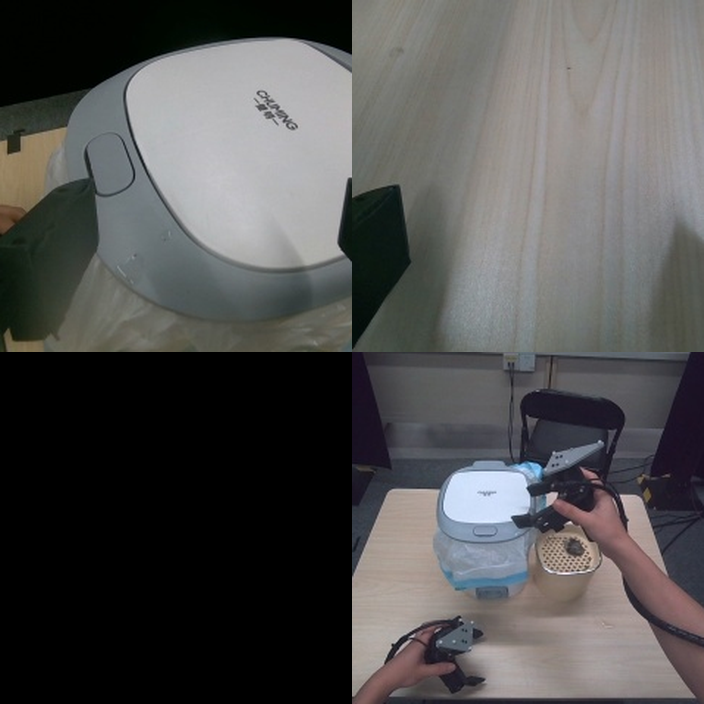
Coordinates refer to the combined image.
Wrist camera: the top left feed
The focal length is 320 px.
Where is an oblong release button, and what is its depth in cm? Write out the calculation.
Location: (109, 161)
Endpoints: (88, 173), (129, 156)
Size in pixels = √((129 − 88)² + (173 − 156)²) = 44 px
True size ≈ 2.2 cm
Depth = focal length × true size ÷ size in pixels = 320 × 2.2 ÷ 44 = 16.0 cm
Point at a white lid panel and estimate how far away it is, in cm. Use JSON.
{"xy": [289, 154], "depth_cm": 15.9}
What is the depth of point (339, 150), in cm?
16.2
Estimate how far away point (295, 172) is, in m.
0.151
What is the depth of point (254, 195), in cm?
14.2
